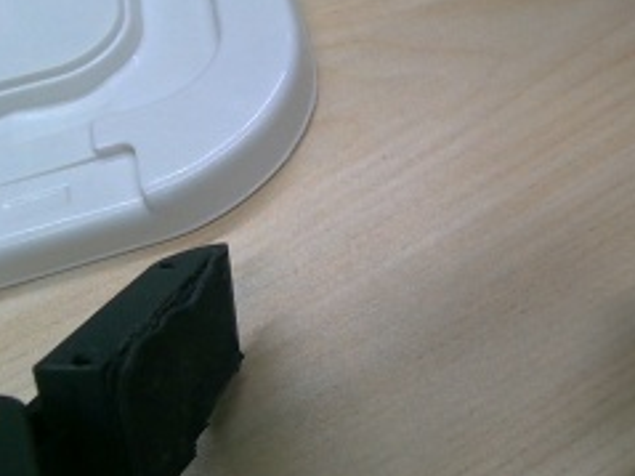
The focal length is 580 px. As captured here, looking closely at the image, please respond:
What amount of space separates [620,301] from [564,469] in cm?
3.3

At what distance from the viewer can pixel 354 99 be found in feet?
0.44

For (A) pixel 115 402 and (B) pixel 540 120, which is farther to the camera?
(B) pixel 540 120

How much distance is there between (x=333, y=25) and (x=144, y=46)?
4.4 centimetres

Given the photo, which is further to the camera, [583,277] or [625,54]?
[625,54]

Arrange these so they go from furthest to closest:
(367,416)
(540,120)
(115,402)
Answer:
(540,120) → (367,416) → (115,402)

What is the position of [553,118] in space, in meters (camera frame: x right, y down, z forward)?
(0.053, -0.027, 0.124)

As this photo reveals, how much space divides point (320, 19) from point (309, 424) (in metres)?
0.10

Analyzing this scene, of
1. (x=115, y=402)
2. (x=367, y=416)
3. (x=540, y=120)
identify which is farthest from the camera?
(x=540, y=120)

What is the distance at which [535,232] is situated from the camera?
0.11 metres

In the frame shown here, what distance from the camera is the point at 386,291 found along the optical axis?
10.9 centimetres

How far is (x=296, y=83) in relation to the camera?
125mm

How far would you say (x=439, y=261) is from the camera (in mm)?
111

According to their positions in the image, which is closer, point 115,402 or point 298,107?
point 115,402

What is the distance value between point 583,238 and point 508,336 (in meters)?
0.03

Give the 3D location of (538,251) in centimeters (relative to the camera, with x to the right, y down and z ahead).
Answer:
(4.3, 0.3, 10.9)

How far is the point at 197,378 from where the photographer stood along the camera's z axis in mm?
81

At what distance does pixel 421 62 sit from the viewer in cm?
13.6

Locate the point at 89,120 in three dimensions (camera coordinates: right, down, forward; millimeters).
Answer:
(-45, -23, 124)

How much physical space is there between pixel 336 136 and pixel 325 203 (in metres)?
0.02

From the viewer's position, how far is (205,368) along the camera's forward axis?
0.274 ft

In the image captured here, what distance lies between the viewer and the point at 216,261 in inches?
3.51
